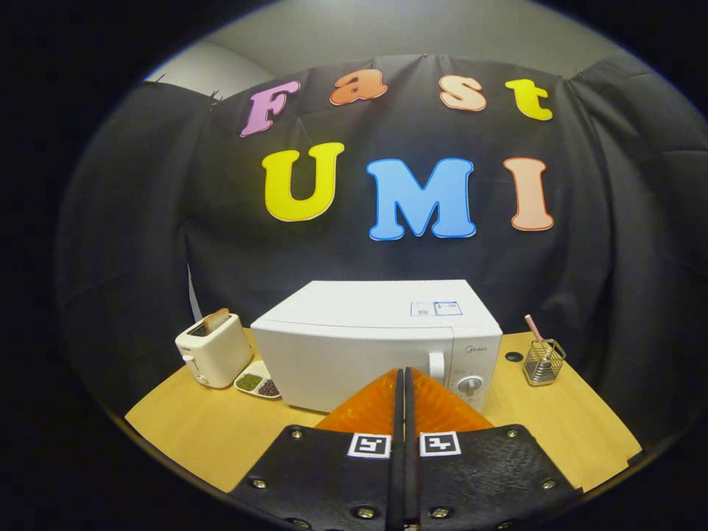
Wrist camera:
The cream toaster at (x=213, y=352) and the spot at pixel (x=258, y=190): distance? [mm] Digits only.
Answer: 654
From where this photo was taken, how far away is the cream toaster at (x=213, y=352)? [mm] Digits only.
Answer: 484
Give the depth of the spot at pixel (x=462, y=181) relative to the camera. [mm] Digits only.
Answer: 663
